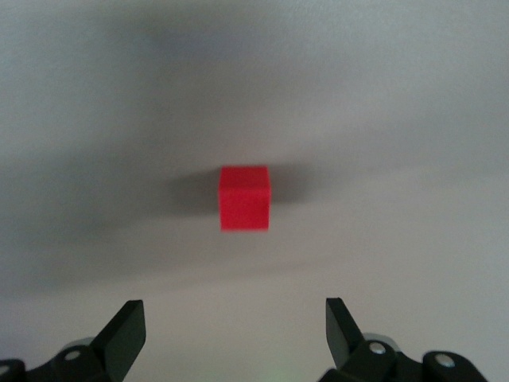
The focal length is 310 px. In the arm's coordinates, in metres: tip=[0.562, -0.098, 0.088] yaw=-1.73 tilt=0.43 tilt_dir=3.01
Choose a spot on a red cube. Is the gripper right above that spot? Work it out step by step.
Red cube: pixel (244, 186)
Going straight down, the gripper lands at: (239, 225)
Gap right in the picture: about 0.004 m
Gap up in the picture: about 0.029 m
Picture right, in the arm's axes = (cos(yaw), sin(yaw)) = (cos(-1.73), sin(-1.73)) = (-0.159, -0.987)
Picture up, in the arm's axes = (-sin(yaw), cos(yaw)) = (0.987, -0.159)
Move = gap right * picture right + gap up * picture up = 0.004 * (-0.159, -0.987) + 0.029 * (0.987, -0.159) = (0.028, -0.009) m
New position = tip + move = (0.562, -0.098) + (0.028, -0.009) = (0.590, -0.107) m
Distance to move = sqrt(0.028^2 + (-0.009)^2) = 0.029 m
Lined up (within 0.02 m)? 0.029 >= 0.02, so no
